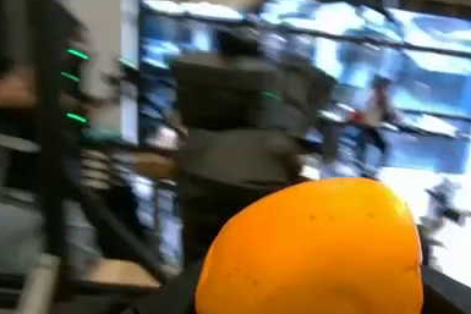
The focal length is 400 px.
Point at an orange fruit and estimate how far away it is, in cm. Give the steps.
Position in the image: (311, 302)
Edge pixels: (196, 304), (421, 304)
Size in pixels = 421 − 196 = 225 px
Physical size ≈ 4.5 cm
Distance = focal length × physical size ÷ size in pixels = 400 × 4.5 ÷ 225 = 8.0 cm
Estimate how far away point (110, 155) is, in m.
1.694
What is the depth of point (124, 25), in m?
2.895
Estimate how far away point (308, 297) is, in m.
0.074
